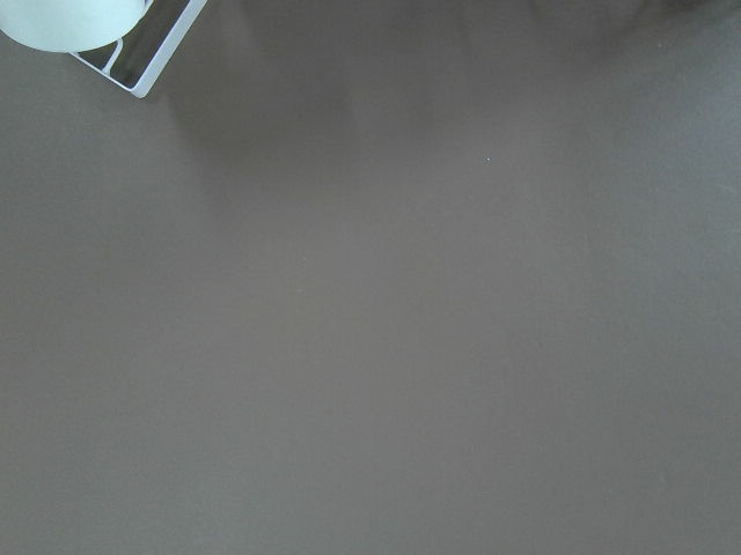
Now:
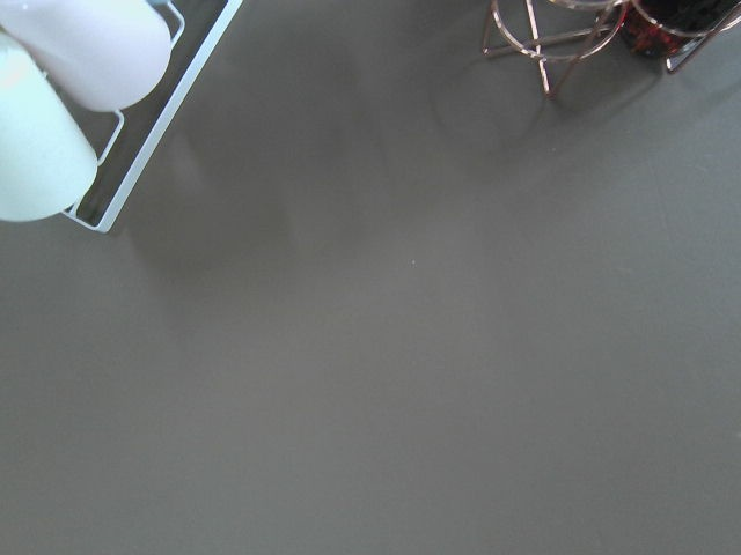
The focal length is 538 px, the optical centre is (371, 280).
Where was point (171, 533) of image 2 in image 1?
[188, 478]
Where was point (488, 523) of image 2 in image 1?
[521, 483]
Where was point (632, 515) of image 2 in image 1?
[674, 482]
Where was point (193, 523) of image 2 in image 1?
[212, 468]
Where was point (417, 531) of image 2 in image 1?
[446, 488]
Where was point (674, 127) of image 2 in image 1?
out of view
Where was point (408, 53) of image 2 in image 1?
out of view
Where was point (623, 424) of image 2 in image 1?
[671, 388]
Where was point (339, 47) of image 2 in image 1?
out of view
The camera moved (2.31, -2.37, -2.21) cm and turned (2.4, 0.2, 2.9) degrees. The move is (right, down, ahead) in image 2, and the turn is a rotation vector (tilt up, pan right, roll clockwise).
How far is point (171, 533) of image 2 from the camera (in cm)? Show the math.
In image 1: (188, 478)
Lens distortion: small
Without the rotation = (188, 478) rotated by (-2.4, -0.2, -2.9) degrees = (194, 514)
Disparity in x = 194 − 171 = 23 px
Pixels from centre = 194 − 371 = -177 px
Depth = (focal length × move right − pixels from centre × move ahead) / disparity = (538 × 2.31 − (-177) × (-2.21)) / 23 = (1242.78 − 391.17) / 23 = 851.61 / 23 = 37.0 cm
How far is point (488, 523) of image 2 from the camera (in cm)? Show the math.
In image 1: (521, 483)
Lens distortion: small
Without the rotation = (521, 483) rotated by (-2.4, -0.2, -2.9) degrees = (532, 501)
Disparity in x = 532 − 488 = 44 px
Pixels from centre = 532 − 371 = 161 px
Depth = (focal length × move right − pixels from centre × move ahead) / disparity = (538 × 2.31 − 161 × (-2.21)) / 44 = (1242.78 − (-355.81)) / 44 = 1598.59 / 44 = 36.3 cm
